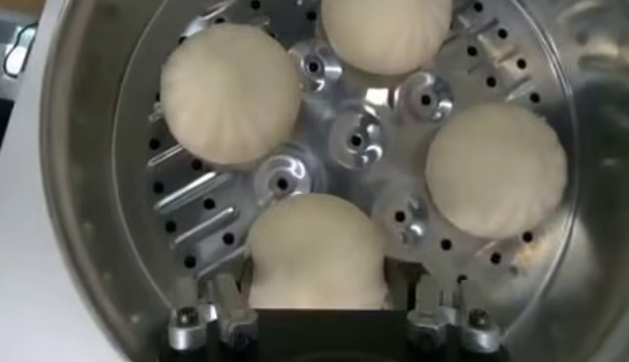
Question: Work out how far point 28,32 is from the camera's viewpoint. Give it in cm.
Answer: 86.5

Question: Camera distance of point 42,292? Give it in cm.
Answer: 37.4

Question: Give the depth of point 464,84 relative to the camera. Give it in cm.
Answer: 26.2

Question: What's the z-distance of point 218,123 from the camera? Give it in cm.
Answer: 22.3

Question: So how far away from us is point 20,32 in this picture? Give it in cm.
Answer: 86.3

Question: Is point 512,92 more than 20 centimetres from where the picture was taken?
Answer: Yes

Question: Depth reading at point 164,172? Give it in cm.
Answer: 26.1

